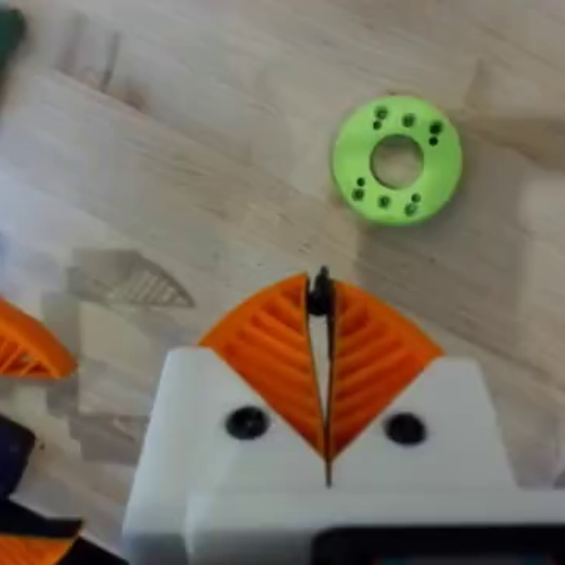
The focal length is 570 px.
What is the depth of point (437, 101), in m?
0.40
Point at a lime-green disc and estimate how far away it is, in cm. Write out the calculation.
Location: (407, 116)
Edges: (331, 160), (462, 160)
Size in the image = 462 − 331 = 131 px
Physical size ≈ 8.9 cm
Distance from the camera = focal length × physical size ÷ size in the image = 570 × 8.9 ÷ 131 = 38.7 cm
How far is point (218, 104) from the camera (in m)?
0.42
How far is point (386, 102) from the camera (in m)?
0.39
